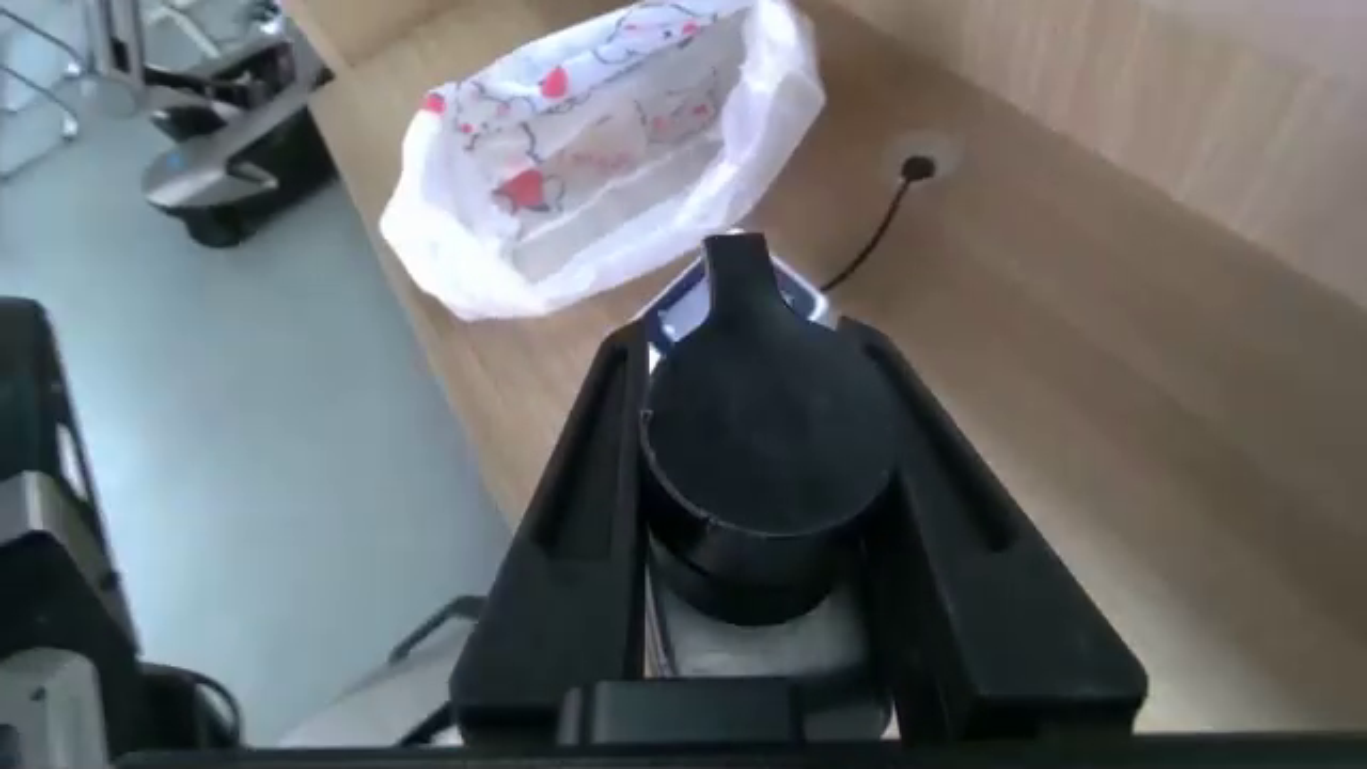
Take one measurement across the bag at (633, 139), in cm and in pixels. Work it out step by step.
Real span ~ 34.3 cm
Edges: (388, 238), (814, 67)
Span in pixels = sqrt((814 - 388)**2 + (238 - 67)**2) = 459 px
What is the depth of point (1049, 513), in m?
0.38
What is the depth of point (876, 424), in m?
0.09
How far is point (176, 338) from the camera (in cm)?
181.2
